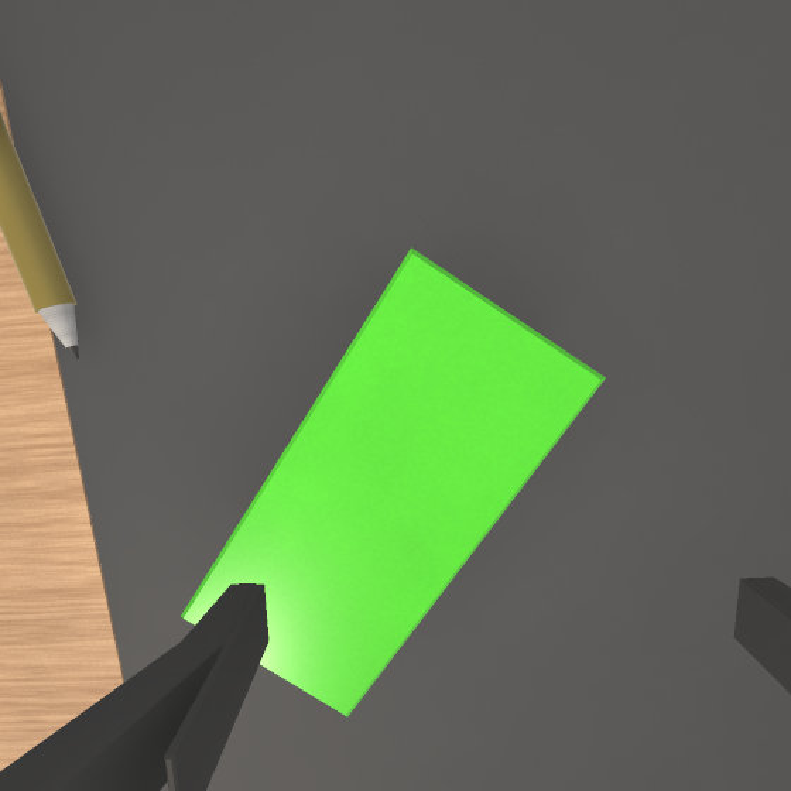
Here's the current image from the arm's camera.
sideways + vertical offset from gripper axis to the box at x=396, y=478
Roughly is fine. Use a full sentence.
Depth aside, aligning with the box at x=396, y=478 needs a move of 2cm left and 2cm up.
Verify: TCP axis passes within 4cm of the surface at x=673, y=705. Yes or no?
no
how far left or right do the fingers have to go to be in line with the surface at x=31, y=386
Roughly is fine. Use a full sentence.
I need to move sideways to line up with the surface at x=31, y=386, and the move is 12cm left.
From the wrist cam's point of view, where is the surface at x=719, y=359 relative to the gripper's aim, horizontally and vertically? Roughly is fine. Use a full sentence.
Pointing the fingers straight at the surface at x=719, y=359 calls for a shift of 6cm right and 4cm up.
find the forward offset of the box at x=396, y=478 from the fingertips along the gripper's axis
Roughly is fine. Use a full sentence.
The forward offset of the box at x=396, y=478 from the gripper's fingertips along the gripper's axis is 1cm.
